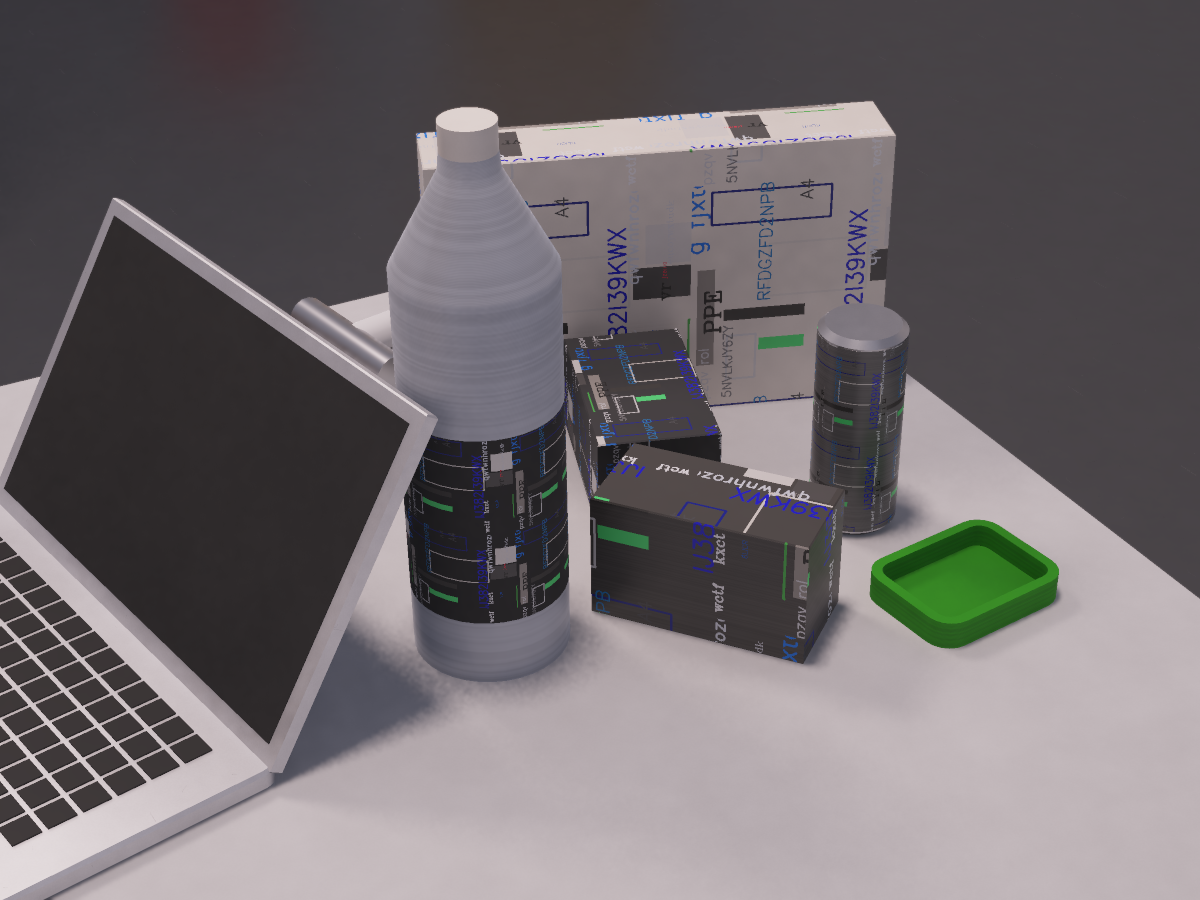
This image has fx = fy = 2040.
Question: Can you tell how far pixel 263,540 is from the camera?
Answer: 1.071 m.

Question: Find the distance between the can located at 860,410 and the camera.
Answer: 1.177 m.

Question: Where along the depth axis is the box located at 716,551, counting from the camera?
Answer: 1.108 m.

